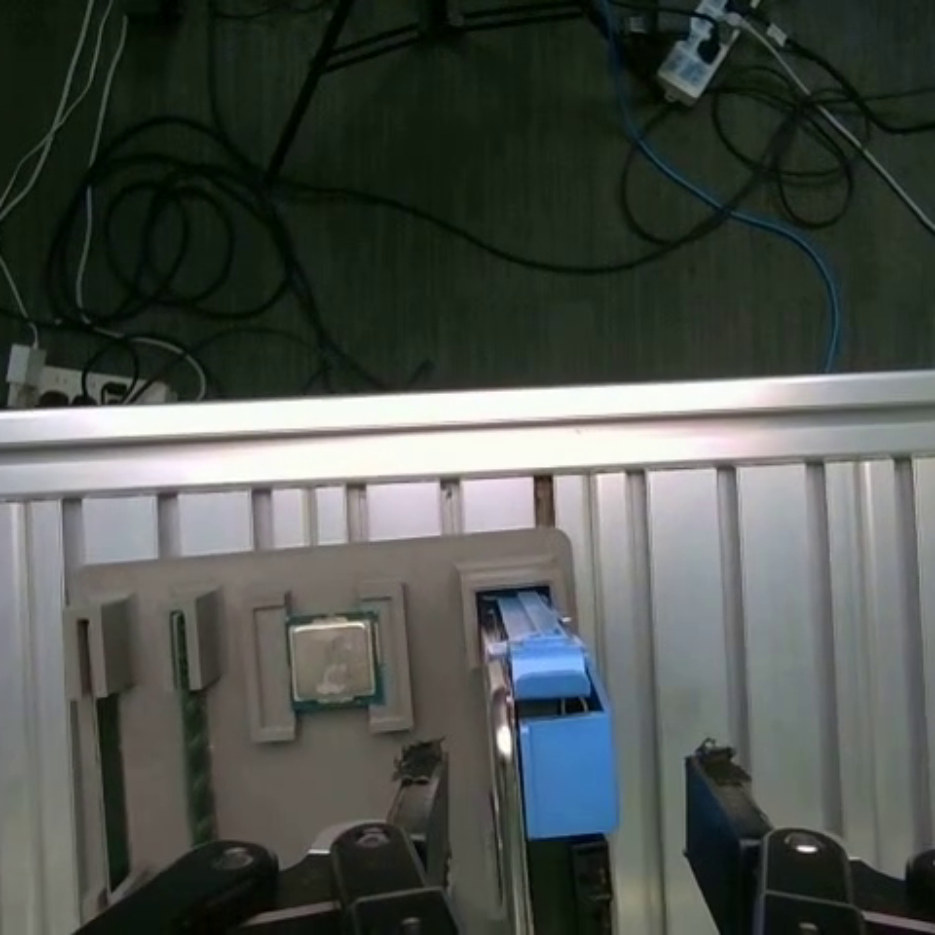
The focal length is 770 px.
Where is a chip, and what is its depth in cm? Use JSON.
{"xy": [334, 657], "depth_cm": 30.2}
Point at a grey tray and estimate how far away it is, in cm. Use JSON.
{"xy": [269, 583], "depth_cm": 31.2}
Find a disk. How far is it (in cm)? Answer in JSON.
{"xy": [554, 733], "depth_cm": 16.8}
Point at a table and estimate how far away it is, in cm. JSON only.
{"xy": [852, 583], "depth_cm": 33.3}
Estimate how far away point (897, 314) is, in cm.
117.6
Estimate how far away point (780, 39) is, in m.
1.171
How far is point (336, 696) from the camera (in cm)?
30.3
